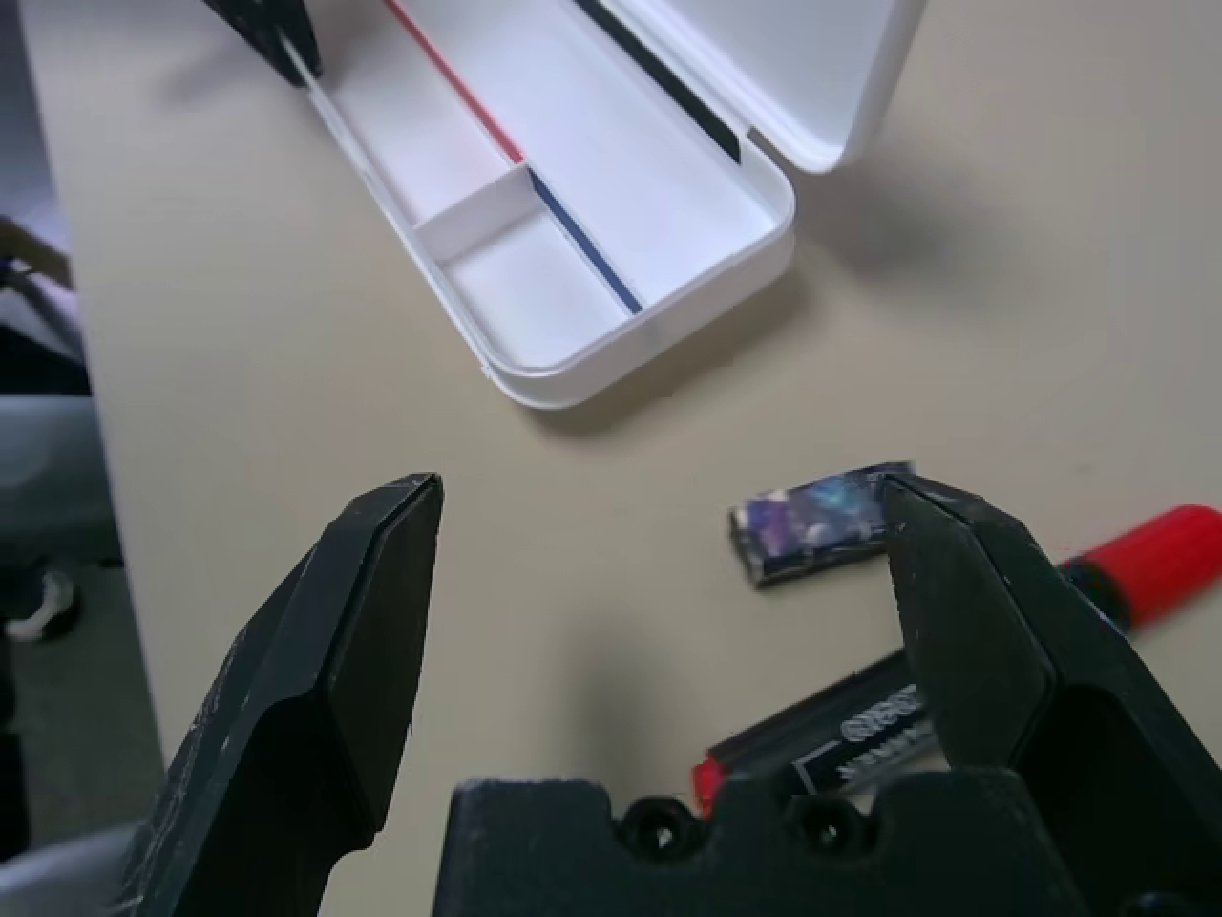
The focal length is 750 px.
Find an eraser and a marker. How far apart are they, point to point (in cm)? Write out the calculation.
Eraser: pixel (825, 520), depth ≈ 15.7 cm
Marker: pixel (1148, 560), depth ≈ 14.5 cm
Offset in the image plane ≈ 6.0 cm
Depth offset = 15.7 - 14.5 = 1.2 cm
Distance = sqrt(offset in the image plane^2 + depth offset^2) = sqrt(6.0^2 + 1.2^2) = 6.1 cm
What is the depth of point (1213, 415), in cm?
16.0
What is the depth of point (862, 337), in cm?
18.0
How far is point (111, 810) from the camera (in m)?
0.923
